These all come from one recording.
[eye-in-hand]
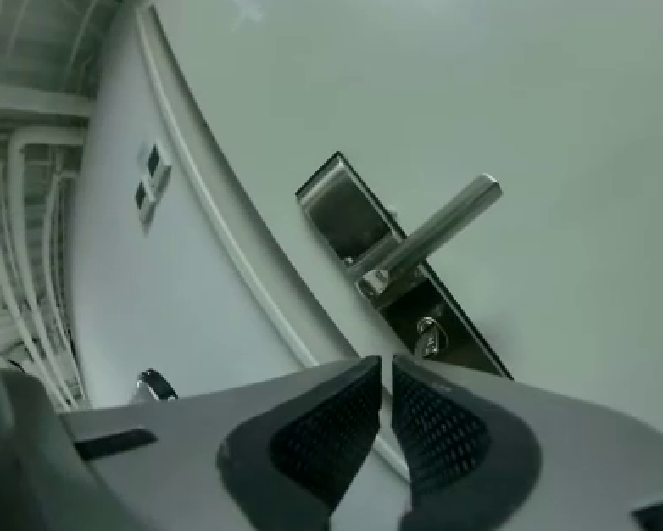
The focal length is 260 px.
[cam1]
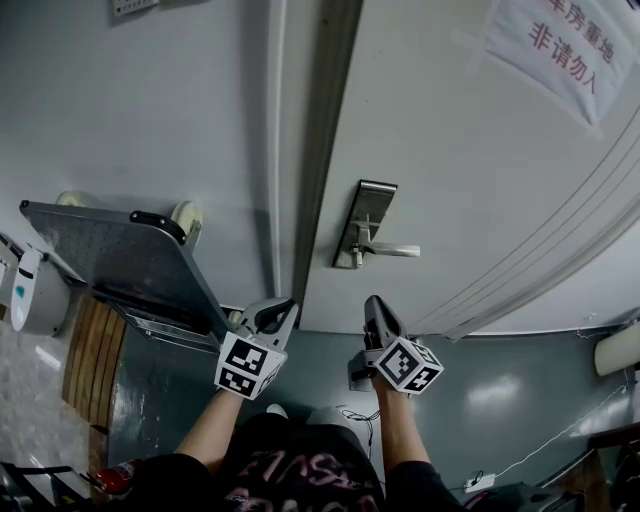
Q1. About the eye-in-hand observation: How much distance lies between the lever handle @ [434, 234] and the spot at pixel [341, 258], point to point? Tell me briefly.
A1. ~12.0 cm

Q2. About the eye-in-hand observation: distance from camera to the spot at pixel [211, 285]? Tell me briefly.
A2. Approximately 48.7 cm.

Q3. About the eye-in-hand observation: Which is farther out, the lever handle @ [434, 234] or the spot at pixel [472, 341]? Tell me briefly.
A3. My answer is the spot at pixel [472, 341].

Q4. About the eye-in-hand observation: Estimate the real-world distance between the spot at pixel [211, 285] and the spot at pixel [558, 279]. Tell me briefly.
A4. Straight line: 53.2 cm.

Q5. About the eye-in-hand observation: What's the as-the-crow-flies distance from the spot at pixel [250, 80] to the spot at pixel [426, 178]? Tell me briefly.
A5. I'd say 26.9 cm.

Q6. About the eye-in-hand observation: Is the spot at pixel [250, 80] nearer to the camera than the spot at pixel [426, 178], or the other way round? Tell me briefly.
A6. That's the spot at pixel [426, 178].

